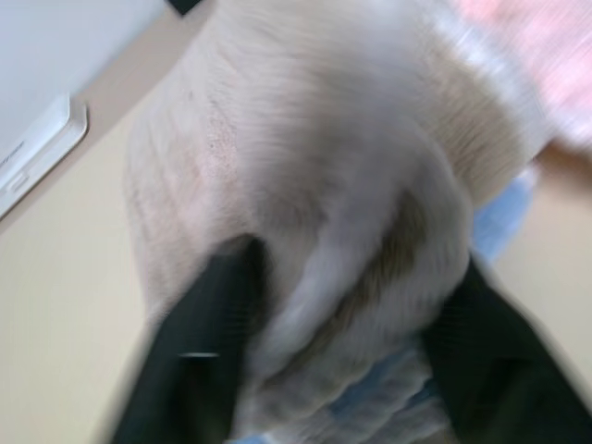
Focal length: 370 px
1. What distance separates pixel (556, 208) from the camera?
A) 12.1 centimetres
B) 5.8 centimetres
A
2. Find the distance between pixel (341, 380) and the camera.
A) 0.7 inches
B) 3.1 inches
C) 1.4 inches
B
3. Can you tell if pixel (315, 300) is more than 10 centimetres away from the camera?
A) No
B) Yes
A
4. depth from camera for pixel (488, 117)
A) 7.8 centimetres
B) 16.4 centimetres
A
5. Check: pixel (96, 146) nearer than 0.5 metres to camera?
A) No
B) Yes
B
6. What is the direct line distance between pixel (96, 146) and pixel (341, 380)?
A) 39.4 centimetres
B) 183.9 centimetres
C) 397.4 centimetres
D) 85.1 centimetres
A
